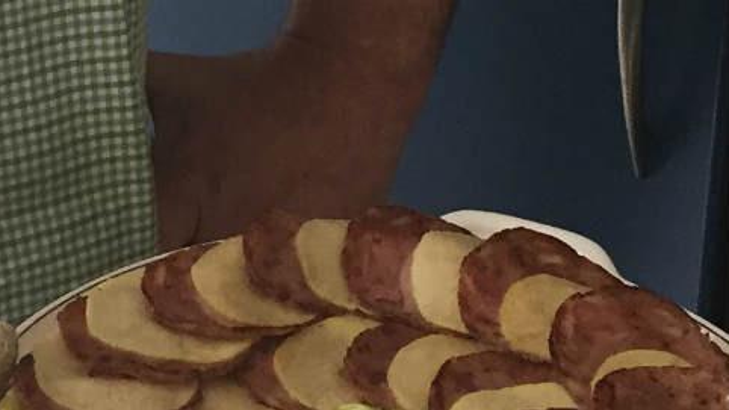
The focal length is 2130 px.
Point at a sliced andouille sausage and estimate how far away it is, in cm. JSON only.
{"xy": [139, 336], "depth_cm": 73.6}
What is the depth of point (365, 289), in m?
0.777
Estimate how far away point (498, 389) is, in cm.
73.9
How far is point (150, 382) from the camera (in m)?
0.728
